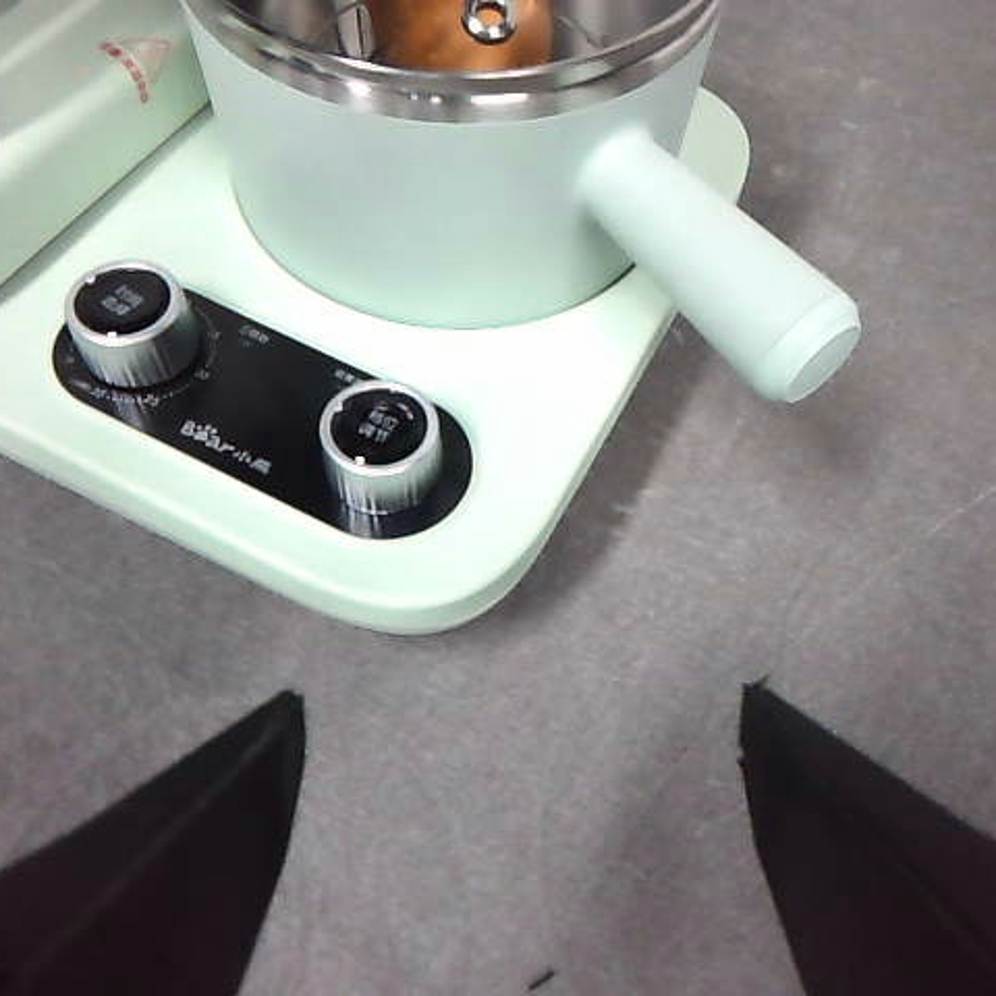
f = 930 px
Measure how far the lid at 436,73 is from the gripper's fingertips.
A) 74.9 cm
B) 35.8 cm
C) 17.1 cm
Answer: C
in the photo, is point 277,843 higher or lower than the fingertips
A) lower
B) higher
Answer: A
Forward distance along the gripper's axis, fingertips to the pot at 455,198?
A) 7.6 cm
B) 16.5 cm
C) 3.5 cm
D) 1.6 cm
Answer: B
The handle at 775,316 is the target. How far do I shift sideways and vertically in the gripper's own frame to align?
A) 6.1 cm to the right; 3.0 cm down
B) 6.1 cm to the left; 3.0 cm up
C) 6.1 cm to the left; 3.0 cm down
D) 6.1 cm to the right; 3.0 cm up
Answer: D
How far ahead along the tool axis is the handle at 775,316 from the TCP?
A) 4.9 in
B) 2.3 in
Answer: A
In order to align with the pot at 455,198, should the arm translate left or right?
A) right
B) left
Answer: B
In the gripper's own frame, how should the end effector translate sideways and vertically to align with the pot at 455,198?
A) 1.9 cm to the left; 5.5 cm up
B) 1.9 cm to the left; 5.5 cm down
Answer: A
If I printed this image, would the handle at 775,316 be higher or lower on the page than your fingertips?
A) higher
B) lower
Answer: A
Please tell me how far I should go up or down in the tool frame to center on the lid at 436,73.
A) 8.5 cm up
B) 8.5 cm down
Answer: A
